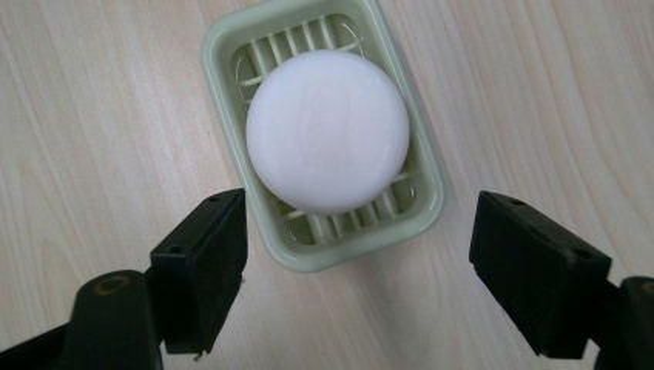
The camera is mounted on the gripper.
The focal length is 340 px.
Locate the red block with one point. not in frame
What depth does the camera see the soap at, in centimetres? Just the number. 12.7
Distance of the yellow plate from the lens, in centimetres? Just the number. not in view
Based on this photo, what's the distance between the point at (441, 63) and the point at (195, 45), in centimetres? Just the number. 13.5
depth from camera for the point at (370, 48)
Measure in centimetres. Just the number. 15.3
